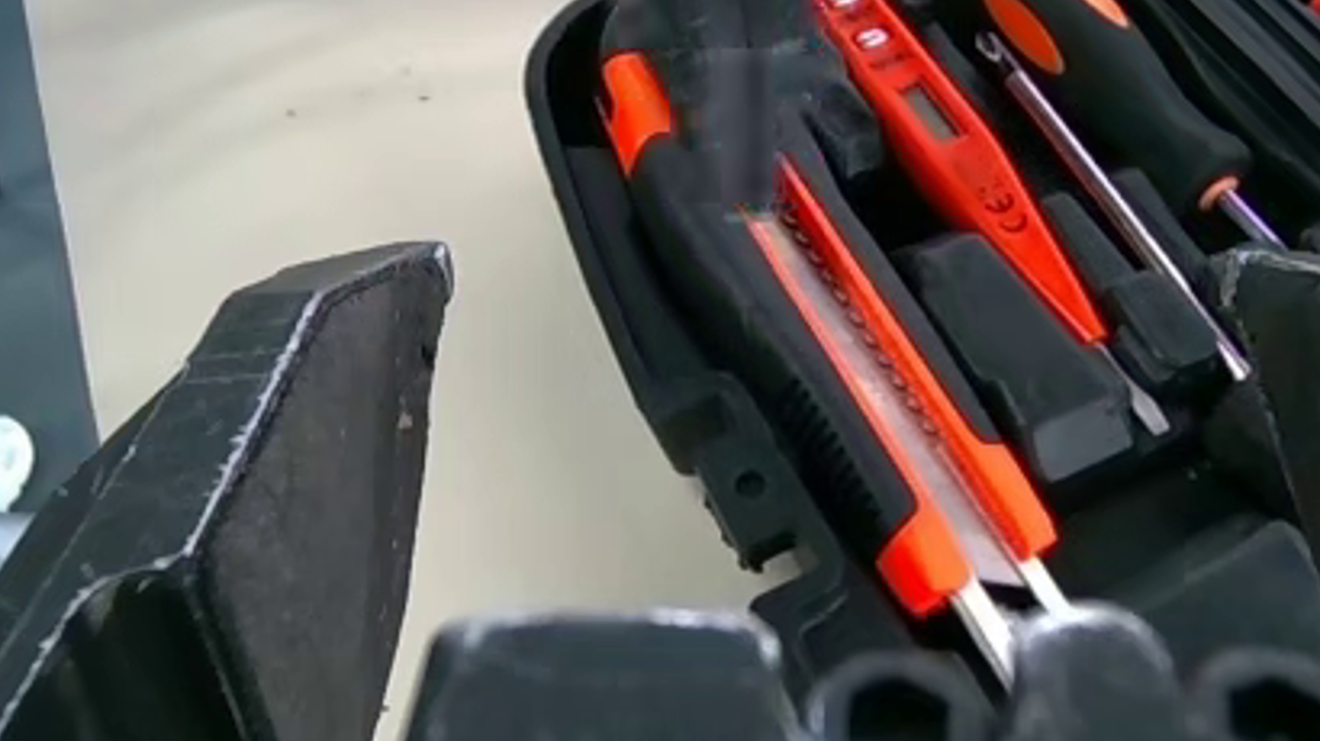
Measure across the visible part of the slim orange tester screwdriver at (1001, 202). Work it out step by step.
Actual size ~ 1.5 cm
Endpoints: (961, 229), (1025, 186)
Size in the image = sqrt((1025 - 961)**2 + (229 - 186)**2) = 77 px
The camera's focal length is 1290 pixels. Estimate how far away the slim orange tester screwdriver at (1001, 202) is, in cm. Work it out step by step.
Depth = focal length * actual size / size in the image = 1290 * 1.5 / 77 = 25.1 cm
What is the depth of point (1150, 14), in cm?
27.2
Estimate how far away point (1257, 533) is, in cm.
20.3
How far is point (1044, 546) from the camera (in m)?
0.20
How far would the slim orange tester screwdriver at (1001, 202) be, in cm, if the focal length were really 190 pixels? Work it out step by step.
Depth = focal length * actual size / size in the image = 190 * 1.5 / 77 = 3.7 cm
